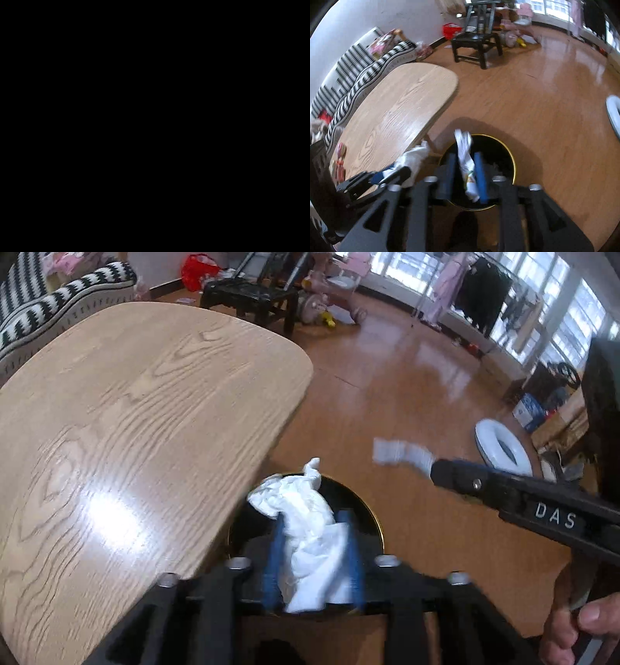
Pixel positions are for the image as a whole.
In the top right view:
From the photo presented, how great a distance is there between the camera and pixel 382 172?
0.447ft

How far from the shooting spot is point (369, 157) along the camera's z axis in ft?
0.751

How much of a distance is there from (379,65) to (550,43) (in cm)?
208.3

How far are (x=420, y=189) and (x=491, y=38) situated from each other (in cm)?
122.5

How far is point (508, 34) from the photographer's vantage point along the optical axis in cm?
98.3

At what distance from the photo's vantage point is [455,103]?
860 mm

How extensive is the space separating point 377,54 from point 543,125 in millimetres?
1689

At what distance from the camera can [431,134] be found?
77.1 cm

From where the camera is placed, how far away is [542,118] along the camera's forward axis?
616mm

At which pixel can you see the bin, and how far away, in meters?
[506, 155], 0.365 meters

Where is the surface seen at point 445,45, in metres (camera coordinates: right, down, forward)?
(-0.325, -1.345, 1.659)

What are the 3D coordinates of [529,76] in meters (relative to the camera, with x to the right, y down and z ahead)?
(0.527, -0.412, 0.816)

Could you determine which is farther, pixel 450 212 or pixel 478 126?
pixel 478 126

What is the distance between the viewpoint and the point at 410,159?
0.520ft

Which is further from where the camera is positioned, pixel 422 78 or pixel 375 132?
pixel 422 78

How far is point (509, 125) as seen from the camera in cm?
65.5

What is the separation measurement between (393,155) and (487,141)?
29.2 cm

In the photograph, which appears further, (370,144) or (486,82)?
(486,82)
